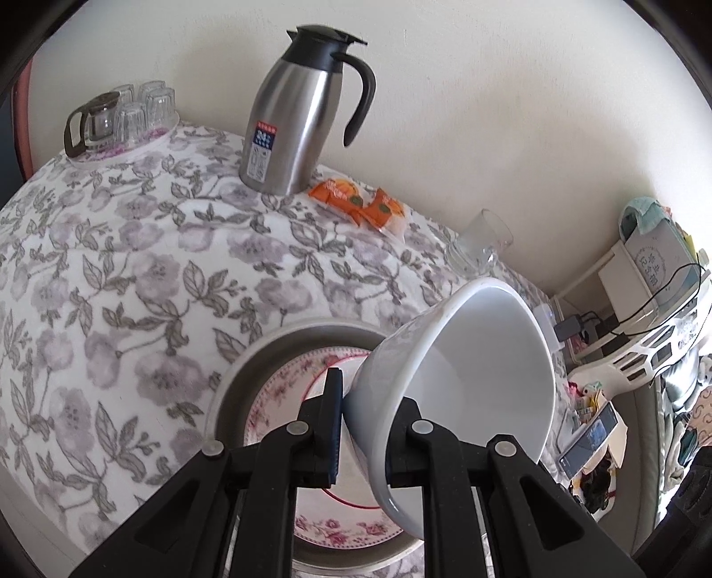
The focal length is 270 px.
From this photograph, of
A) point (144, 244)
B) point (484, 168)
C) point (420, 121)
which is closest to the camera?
point (144, 244)

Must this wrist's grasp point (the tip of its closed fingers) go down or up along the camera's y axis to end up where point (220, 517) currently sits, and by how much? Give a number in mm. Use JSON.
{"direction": "down", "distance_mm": 17}

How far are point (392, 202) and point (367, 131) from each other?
169 millimetres

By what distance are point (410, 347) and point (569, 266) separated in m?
0.793

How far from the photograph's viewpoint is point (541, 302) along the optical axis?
0.591 meters

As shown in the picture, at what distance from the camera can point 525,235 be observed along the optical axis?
22.18 inches

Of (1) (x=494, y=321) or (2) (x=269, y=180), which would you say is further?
(2) (x=269, y=180)

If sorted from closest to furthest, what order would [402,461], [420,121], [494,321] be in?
[402,461], [494,321], [420,121]

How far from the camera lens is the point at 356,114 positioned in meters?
0.296

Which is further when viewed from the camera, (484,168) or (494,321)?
(484,168)

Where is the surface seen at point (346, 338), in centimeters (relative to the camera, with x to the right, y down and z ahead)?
(-0.8, 3.1, 25.6)

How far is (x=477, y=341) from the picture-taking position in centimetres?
14.4

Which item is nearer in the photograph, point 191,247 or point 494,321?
point 494,321

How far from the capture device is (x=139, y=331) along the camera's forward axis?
0.220 m

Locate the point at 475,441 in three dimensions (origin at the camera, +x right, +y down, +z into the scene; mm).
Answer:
(73, 82, 139)

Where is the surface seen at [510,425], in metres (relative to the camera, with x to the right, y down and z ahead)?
(0.090, 0.069, 0.128)

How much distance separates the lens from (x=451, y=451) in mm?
64

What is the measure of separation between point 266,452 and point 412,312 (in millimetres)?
335

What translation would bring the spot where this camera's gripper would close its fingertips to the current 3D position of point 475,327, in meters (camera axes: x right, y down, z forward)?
(0.067, -0.023, 0.010)

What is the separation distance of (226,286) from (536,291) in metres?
0.705

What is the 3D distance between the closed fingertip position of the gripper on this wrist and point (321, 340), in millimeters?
118

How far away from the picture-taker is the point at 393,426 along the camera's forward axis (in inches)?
3.16

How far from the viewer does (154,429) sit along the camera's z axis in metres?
0.184

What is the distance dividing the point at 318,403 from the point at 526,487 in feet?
0.244

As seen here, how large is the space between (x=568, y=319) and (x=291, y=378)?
571mm

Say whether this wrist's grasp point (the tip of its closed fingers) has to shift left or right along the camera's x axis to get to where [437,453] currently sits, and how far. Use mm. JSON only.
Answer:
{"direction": "right", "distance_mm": 22}

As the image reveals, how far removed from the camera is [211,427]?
0.535ft
